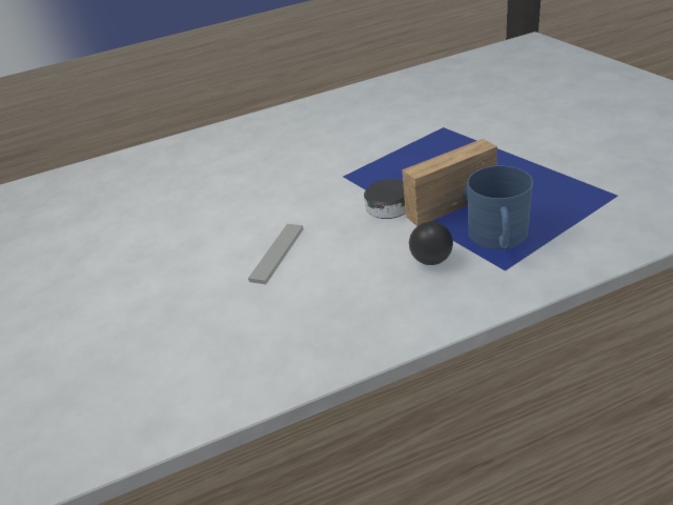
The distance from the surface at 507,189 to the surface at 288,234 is 37.1 cm.
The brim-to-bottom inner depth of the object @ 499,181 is 9.1 cm.
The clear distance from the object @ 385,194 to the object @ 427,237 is 9.7 cm.
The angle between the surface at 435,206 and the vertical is 0°.
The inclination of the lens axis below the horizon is 37°.
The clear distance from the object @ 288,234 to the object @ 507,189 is 28.4 cm.
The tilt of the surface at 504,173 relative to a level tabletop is 90°.
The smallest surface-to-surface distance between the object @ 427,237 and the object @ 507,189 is 4.5 cm.
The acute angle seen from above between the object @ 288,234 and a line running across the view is 69°.
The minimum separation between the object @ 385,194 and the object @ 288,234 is 11.7 cm.
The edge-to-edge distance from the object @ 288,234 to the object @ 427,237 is 20.7 cm.
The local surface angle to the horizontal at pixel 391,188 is 0°.
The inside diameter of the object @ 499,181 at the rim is 9.3 cm.
